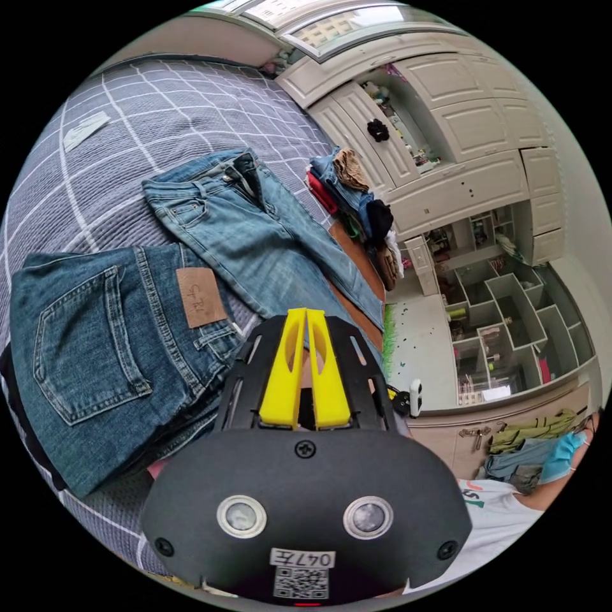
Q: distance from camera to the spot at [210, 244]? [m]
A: Looks like 0.372 meters.
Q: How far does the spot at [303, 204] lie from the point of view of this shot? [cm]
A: Close to 88.8 centimeters.
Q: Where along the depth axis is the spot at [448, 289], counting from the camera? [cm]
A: I'd say 279.6 centimeters.
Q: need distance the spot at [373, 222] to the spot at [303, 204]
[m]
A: The distance is about 0.610 meters.
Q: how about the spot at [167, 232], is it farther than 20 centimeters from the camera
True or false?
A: true
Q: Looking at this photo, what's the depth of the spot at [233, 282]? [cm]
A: About 42.2 centimeters from the camera.
